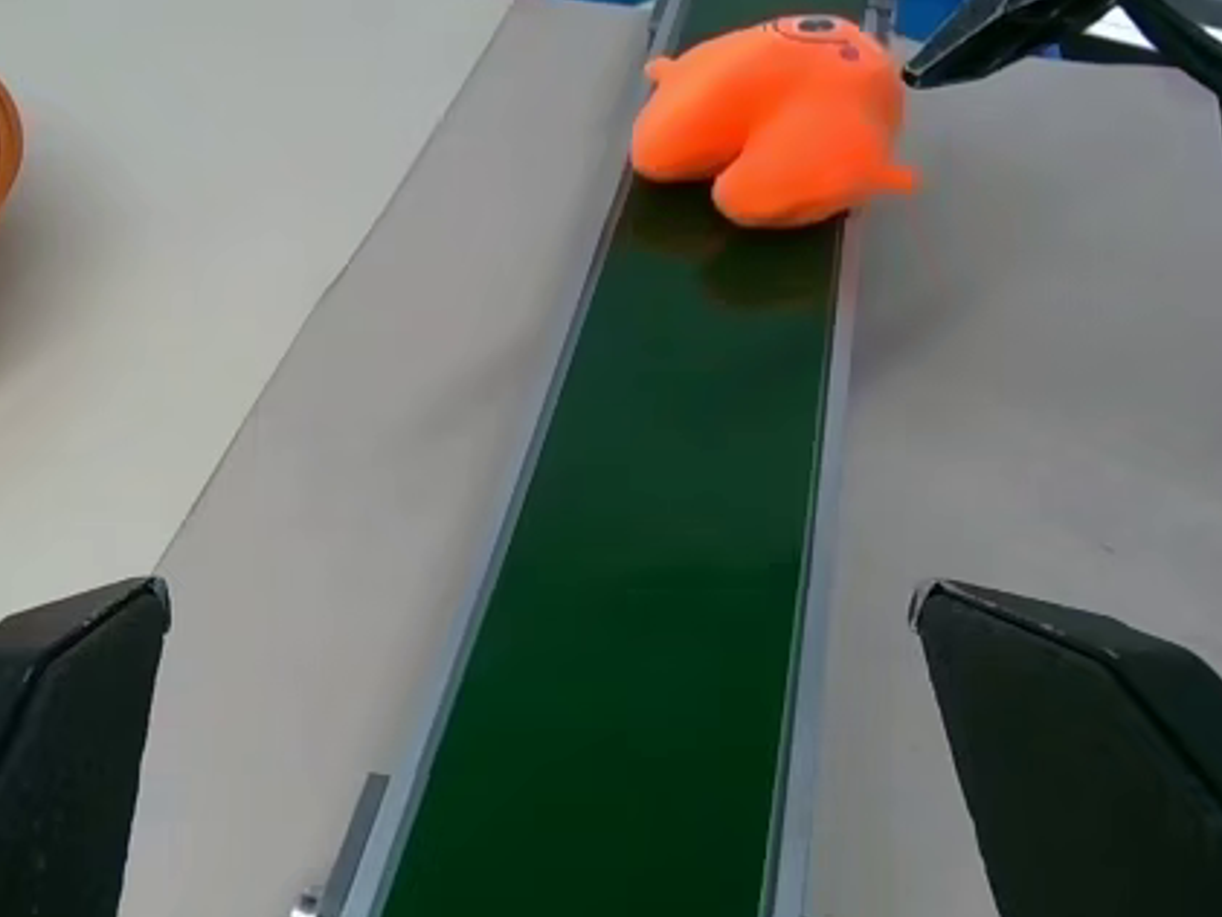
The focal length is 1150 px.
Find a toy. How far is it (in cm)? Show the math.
Position in the image: (779, 108)
Endpoints: (635, 162), (902, 95)
Size in the image = sqrt((902 - 635)**2 + (162 - 95)**2) = 275 px
Physical size ~ 8.7 cm
Depth = focal length * physical size / size in the image = 1150 * 8.7 / 275 = 36.4 cm
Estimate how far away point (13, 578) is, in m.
0.379
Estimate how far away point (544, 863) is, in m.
0.240
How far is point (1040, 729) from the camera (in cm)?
8.3
